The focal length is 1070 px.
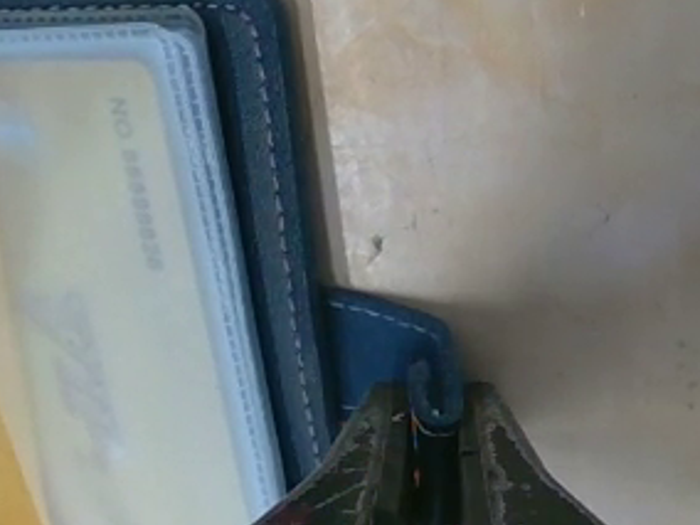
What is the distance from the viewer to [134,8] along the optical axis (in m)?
0.143

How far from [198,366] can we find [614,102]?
7.2cm

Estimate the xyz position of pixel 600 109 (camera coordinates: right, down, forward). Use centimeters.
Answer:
(3.0, -1.8, 12.5)

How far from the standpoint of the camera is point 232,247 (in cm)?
14.7

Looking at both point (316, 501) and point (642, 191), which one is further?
point (642, 191)

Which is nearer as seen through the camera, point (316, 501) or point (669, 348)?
point (316, 501)

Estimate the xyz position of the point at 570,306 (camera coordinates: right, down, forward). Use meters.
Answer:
(0.029, 0.006, 0.138)

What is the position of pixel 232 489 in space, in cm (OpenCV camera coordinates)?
(-1.7, 3.5, 16.6)

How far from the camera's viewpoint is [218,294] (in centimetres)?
15.2

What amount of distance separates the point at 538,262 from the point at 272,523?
5.7 cm

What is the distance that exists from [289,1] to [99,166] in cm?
3.6

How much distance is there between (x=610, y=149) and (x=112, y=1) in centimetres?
6.9

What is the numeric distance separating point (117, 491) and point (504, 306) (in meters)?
0.075

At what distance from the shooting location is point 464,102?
13.3cm

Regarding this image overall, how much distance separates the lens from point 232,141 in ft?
0.472

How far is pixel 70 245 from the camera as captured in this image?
0.522ft

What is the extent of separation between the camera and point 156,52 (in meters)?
0.140

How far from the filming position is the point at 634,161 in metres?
0.126

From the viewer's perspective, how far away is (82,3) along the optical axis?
0.148 m

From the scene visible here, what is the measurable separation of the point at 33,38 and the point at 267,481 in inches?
2.81
